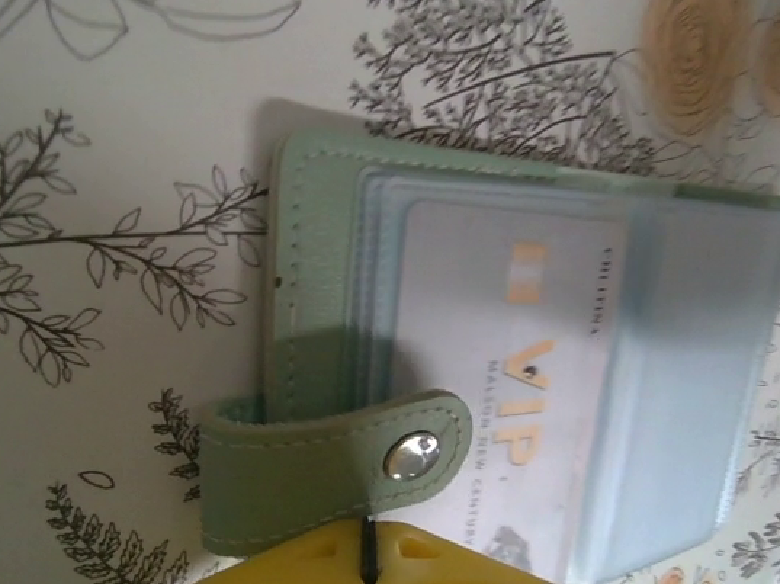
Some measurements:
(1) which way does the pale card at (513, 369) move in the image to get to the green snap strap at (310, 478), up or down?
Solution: down
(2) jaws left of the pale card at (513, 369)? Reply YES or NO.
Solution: YES
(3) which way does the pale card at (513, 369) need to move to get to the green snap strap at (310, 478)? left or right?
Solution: left
